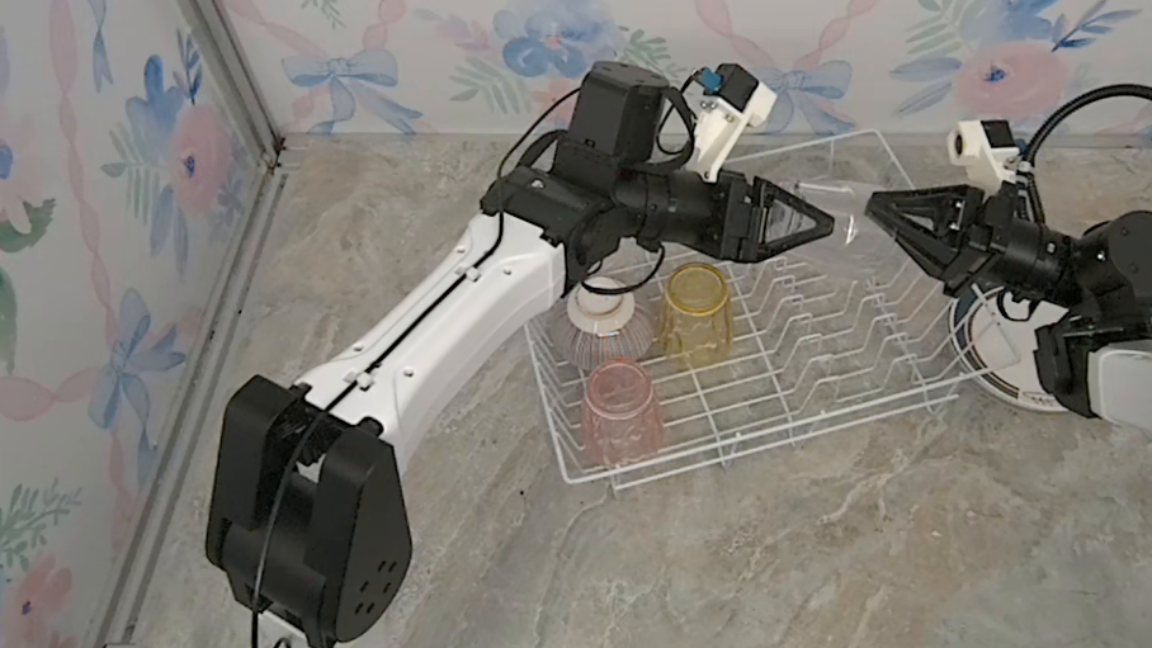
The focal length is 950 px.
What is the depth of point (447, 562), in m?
0.888
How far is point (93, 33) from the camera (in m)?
0.909
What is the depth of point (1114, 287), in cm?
68.8
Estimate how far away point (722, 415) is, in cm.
97.6
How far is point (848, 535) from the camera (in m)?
0.905
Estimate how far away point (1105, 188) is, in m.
1.182
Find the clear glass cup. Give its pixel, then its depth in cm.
(938, 493), 92.5 cm
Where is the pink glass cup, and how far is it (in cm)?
(622, 421), 87.1 cm
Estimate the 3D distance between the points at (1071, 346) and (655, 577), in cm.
42.4
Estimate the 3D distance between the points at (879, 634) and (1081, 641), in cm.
17.9
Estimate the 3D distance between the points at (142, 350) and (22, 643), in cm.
29.1
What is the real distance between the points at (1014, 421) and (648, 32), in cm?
60.7
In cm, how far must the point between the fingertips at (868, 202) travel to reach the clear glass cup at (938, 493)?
33.3
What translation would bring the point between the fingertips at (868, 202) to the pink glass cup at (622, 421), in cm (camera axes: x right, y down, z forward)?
-20.5, 19.8, 9.7
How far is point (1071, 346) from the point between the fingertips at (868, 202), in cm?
19.0
